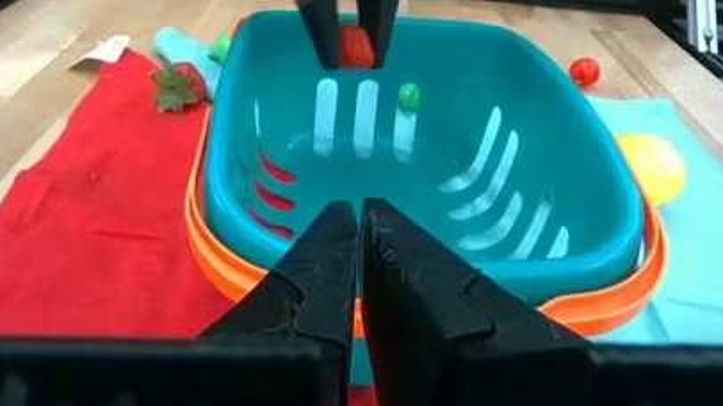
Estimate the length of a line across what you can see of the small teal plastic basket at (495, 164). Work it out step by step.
Actual span: about 15.6 cm
Edges: (211, 123), (633, 182)
Apparent span = sqrt((633 - 211)^2 + (182 - 123)^2) = 426 px
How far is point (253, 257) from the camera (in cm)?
17.8
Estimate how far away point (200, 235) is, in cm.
18.5
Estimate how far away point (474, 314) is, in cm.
6.2
